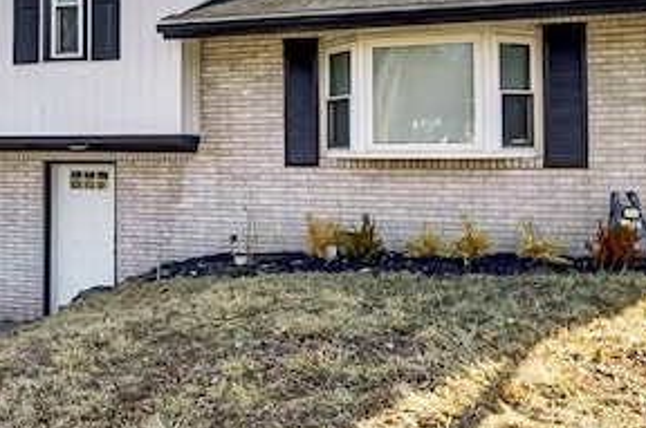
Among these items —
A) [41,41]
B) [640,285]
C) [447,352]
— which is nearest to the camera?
[447,352]

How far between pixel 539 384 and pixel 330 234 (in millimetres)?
4254

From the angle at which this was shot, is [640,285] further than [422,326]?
Yes

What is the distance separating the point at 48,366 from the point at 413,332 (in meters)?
3.09

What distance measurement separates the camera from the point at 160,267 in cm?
981

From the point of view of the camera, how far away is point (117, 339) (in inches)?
267

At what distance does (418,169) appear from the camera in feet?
30.9

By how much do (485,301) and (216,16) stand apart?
14.7 feet

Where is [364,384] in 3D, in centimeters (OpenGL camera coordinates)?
(26, -119, -547)

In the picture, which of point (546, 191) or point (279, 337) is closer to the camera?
point (279, 337)

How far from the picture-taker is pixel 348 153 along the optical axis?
9.26 m

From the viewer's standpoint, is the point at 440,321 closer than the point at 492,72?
Yes

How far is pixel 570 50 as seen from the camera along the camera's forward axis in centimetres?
891

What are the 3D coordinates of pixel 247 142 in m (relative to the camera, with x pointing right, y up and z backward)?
(-1.01, 0.95, -9.81)

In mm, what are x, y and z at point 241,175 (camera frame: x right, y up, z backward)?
(-1104, 512, -9857)

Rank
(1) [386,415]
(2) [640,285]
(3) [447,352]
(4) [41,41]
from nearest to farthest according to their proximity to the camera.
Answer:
(1) [386,415]
(3) [447,352]
(2) [640,285]
(4) [41,41]

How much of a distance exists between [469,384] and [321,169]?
4685 millimetres

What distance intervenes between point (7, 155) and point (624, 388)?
8.38m

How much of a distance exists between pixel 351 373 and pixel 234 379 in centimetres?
86

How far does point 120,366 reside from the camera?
6.10 meters

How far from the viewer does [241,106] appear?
980 centimetres

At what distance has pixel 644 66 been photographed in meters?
8.81

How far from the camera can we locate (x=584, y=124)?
897 centimetres
